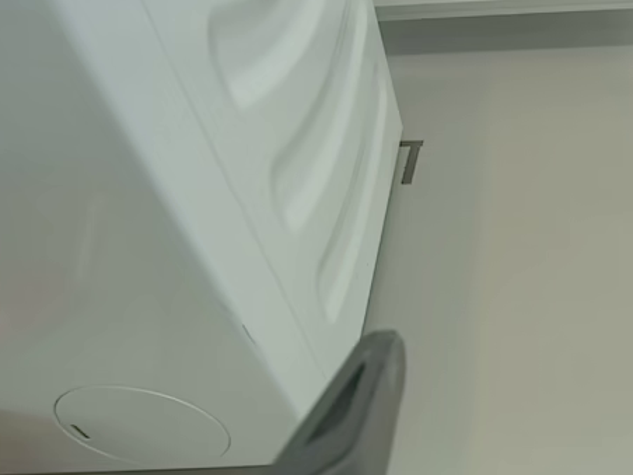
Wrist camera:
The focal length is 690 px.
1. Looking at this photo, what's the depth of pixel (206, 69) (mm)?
about 368 mm
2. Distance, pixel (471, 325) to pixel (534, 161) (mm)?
about 235 mm
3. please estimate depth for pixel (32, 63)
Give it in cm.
about 29.3 cm
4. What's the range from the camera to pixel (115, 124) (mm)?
about 307 mm
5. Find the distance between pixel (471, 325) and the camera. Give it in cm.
about 57.7 cm
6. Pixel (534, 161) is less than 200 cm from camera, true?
yes
